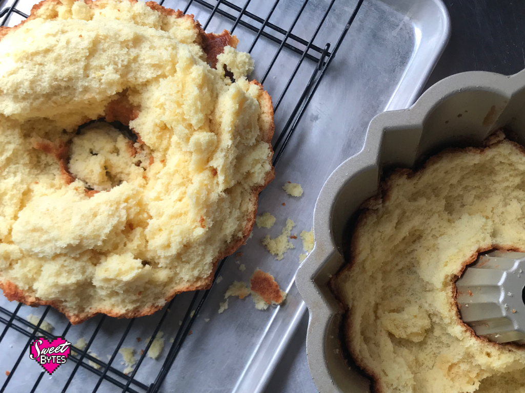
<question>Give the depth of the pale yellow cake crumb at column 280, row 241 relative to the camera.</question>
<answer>397 millimeters</answer>
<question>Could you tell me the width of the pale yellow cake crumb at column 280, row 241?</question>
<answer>23 millimeters</answer>
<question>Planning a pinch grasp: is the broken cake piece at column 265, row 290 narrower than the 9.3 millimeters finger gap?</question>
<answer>no</answer>
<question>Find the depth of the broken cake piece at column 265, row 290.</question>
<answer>392 millimeters</answer>
